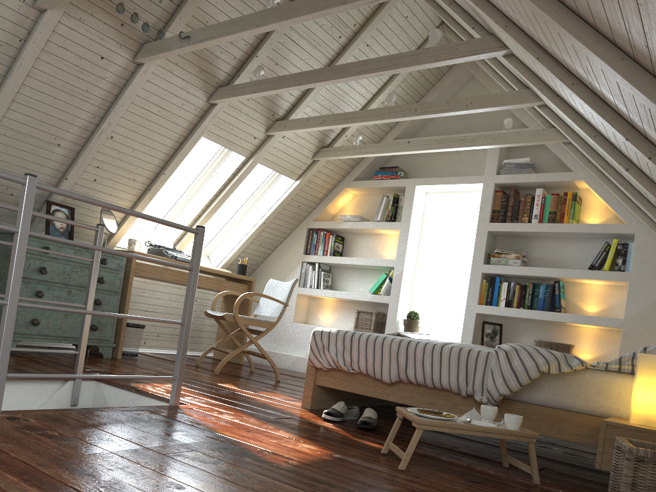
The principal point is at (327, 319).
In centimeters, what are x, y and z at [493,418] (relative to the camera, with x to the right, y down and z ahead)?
(63, 38, 215)

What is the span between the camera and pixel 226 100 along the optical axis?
12.5ft

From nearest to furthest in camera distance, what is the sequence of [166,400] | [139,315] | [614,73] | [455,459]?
[614,73] → [455,459] → [166,400] → [139,315]

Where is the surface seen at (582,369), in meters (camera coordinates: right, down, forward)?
(1.03, 0.20, 2.28)

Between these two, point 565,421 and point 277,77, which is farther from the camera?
point 277,77

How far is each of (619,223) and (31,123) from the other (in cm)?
401

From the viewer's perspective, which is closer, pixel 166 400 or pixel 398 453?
pixel 398 453

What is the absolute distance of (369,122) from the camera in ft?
12.6

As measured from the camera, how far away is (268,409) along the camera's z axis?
2847 millimetres

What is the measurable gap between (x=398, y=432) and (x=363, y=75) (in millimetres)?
1960

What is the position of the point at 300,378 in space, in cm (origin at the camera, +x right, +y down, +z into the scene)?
(-23, 49, 471)

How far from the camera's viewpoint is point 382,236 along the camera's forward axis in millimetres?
5244

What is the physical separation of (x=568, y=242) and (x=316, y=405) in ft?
8.13

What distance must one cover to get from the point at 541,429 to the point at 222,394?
1653 mm

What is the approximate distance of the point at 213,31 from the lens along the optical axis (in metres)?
2.99

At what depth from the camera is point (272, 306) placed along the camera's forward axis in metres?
4.44

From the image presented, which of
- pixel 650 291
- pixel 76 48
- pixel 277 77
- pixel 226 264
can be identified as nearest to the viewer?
pixel 76 48

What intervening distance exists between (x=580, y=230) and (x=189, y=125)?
289 cm

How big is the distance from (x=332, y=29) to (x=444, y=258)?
6.92ft

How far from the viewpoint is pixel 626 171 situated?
2.36m

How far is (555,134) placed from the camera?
3.68 meters

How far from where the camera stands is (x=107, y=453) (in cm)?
163

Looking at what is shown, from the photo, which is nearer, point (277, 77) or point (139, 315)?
point (277, 77)
